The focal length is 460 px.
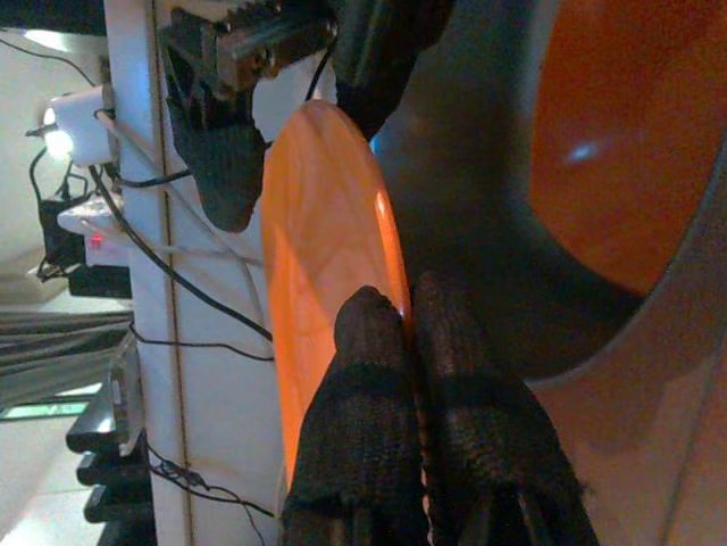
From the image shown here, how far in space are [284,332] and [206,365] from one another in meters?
0.335

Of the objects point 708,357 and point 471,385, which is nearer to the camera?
point 471,385

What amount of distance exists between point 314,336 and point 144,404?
1.379 ft

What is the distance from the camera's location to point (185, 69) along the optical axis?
14.5cm

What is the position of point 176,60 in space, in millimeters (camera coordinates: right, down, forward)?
(-61, -68, 144)

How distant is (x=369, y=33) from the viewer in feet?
0.373

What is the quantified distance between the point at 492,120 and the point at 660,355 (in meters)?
0.390

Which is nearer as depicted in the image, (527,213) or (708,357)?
(708,357)

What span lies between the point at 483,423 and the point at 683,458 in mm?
75

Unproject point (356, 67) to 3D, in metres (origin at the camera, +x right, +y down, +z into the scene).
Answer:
(-0.003, -0.056, 0.123)

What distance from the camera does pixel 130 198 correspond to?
474mm

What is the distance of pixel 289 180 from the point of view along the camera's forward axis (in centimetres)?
21.5

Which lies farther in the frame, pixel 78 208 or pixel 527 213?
pixel 78 208

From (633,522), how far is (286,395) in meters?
0.184

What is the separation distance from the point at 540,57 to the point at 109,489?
0.775 meters

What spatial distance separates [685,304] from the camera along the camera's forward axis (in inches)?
4.01

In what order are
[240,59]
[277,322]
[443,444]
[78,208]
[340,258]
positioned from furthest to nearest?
1. [78,208]
2. [277,322]
3. [340,258]
4. [240,59]
5. [443,444]

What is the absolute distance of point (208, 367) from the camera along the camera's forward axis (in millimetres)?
552

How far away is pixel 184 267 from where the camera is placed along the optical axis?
0.509 m

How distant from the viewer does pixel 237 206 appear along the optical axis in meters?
0.181

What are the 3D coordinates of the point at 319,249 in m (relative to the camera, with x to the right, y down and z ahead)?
(-0.021, -0.011, 0.200)

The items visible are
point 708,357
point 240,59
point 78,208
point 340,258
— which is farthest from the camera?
point 78,208

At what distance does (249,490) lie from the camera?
2.026ft
